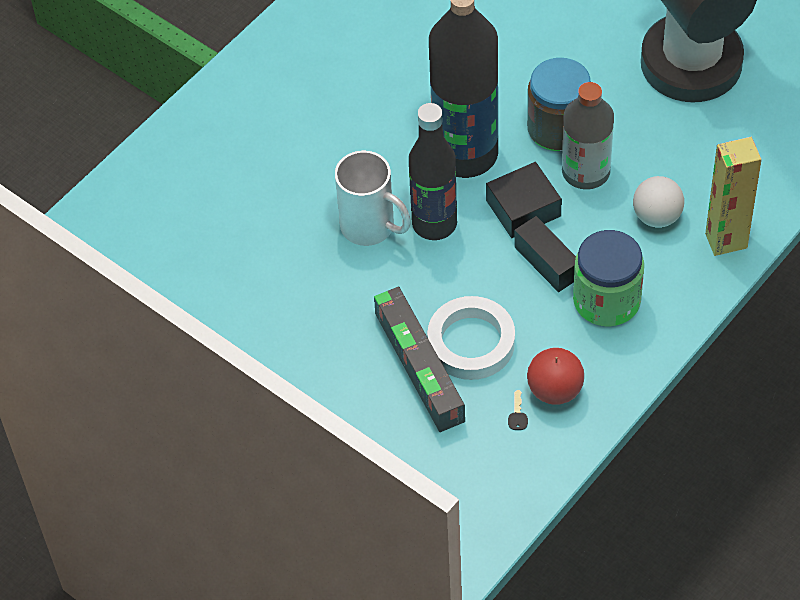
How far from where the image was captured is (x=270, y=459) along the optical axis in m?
2.578

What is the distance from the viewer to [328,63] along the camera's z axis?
311.2cm

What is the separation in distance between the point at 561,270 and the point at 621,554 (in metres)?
0.930

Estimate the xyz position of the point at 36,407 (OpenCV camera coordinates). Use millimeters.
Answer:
(-495, 146, 3046)

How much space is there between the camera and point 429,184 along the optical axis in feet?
9.306

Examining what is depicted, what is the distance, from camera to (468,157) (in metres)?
2.955

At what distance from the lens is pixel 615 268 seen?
277.9 cm

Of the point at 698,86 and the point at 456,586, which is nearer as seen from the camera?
the point at 456,586

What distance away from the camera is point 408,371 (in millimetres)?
2814

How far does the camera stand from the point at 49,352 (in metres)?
2.843

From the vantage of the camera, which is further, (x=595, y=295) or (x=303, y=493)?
(x=595, y=295)

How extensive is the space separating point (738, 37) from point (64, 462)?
1.106m

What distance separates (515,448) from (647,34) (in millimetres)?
661

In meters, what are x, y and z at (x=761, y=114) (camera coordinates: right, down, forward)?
(0.490, -0.251, 3.033)

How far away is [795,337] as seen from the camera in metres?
3.872

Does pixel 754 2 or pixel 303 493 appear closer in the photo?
pixel 303 493

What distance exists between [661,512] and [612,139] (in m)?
0.963

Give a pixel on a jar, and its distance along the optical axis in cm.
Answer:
[608, 278], 277.1 cm
